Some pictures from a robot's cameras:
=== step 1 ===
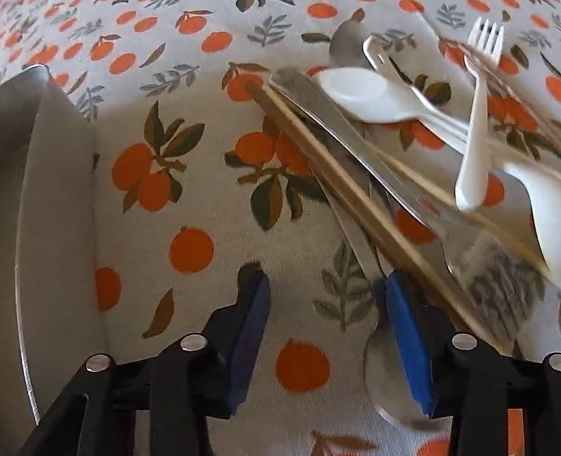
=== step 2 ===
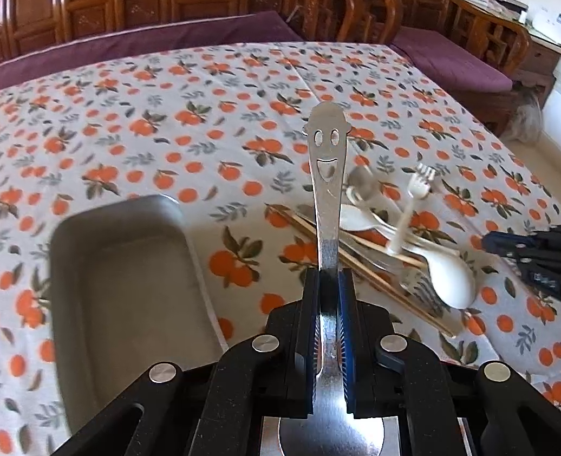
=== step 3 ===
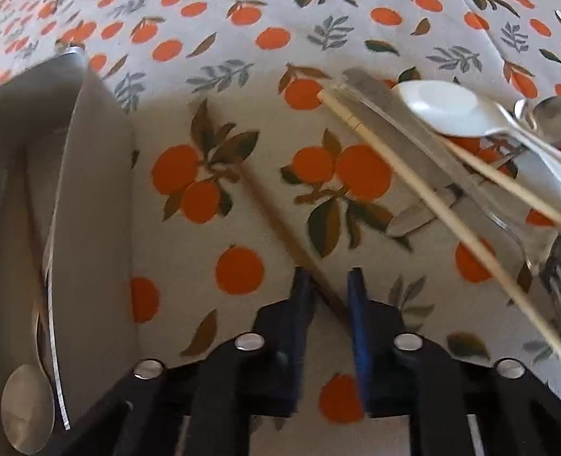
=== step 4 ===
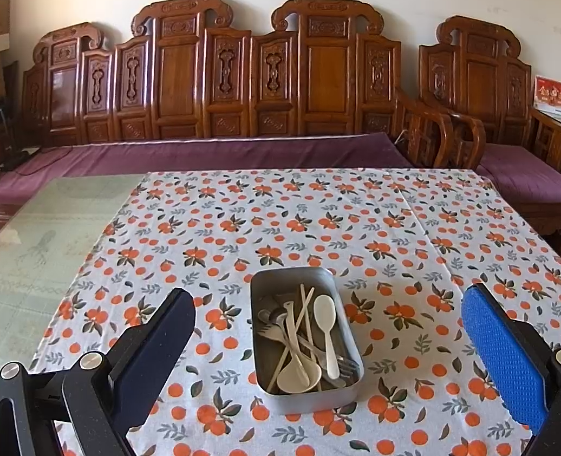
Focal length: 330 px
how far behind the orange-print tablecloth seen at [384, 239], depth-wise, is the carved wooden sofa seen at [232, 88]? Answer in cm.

~78.3 cm

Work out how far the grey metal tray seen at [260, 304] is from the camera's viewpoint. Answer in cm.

~50.6 cm

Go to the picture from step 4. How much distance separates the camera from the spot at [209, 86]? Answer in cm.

~141.6 cm

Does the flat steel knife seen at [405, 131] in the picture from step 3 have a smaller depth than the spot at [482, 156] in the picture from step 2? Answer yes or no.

yes

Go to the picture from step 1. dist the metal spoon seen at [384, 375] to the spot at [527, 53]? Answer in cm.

~24.0 cm

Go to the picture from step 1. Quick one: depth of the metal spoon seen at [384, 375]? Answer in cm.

~11.7 cm

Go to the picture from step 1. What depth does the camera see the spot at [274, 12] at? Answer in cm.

~19.7 cm

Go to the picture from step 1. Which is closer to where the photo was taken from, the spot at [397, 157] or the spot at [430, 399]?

the spot at [430, 399]

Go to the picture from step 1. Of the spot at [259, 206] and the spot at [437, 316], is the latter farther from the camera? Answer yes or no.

no

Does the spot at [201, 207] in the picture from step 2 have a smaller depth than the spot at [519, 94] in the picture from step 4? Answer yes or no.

yes

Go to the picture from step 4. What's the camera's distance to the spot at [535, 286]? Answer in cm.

~48.2 cm

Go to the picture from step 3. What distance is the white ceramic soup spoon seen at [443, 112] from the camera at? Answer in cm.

~13.4 cm

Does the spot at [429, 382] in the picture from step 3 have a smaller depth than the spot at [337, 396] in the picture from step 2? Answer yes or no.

yes

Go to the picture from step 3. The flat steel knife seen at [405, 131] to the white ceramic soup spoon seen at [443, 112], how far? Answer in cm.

~2.1 cm

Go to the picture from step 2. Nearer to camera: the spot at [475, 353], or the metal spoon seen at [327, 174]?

the metal spoon seen at [327, 174]

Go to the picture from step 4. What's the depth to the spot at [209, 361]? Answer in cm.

~42.3 cm

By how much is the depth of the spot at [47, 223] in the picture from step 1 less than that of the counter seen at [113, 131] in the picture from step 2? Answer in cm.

29.6 cm

